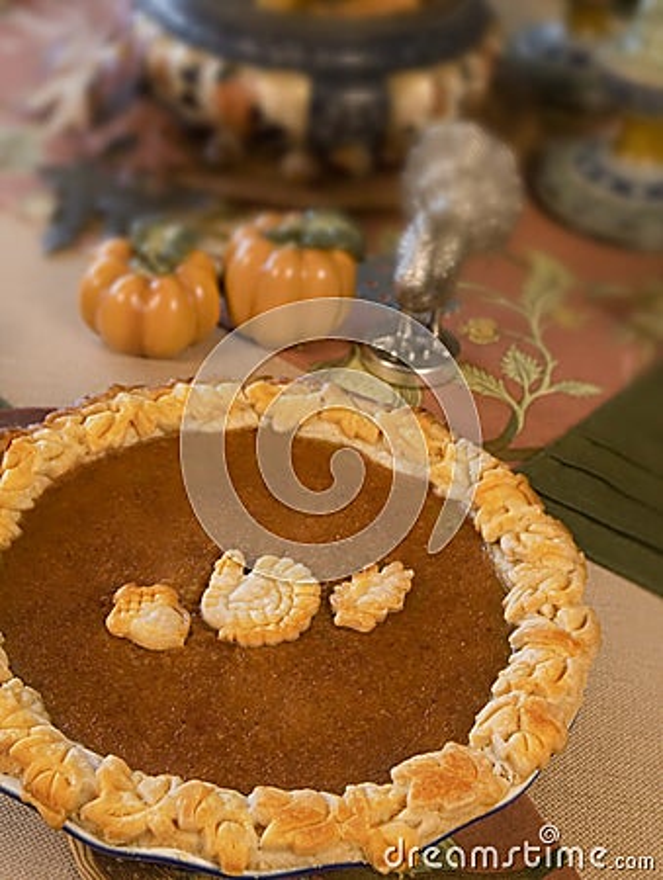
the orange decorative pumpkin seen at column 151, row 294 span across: 67 mm
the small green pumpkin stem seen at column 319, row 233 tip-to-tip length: 48 mm
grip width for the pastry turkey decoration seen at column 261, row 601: 48 mm
